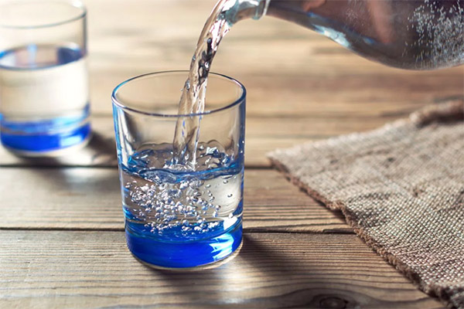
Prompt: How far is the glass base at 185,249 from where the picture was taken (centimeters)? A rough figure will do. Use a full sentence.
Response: The z-distance from the camera to the glass base at 185,249 is 54 centimeters.

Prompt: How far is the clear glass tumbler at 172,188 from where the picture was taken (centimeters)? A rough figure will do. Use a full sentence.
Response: The z-distance from the camera to the clear glass tumbler at 172,188 is 53 centimeters.

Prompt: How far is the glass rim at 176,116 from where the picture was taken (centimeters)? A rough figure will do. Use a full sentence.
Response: The z-distance from the camera to the glass rim at 176,116 is 51 centimeters.

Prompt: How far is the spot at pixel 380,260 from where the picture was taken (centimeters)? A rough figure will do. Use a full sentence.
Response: The z-distance from the camera to the spot at pixel 380,260 is 56 centimeters.

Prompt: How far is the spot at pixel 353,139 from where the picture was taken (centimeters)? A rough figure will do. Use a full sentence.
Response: The z-distance from the camera to the spot at pixel 353,139 is 71 centimeters.

